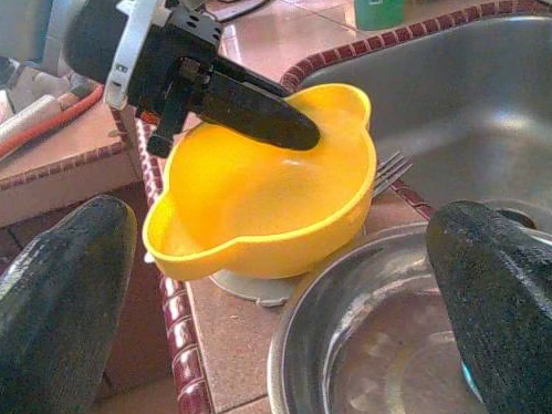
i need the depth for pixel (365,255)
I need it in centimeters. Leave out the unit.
21.4
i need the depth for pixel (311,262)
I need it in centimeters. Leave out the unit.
21.1
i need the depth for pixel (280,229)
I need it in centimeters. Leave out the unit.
24.1
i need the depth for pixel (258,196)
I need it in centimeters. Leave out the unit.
26.5
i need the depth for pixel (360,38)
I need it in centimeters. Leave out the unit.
53.2
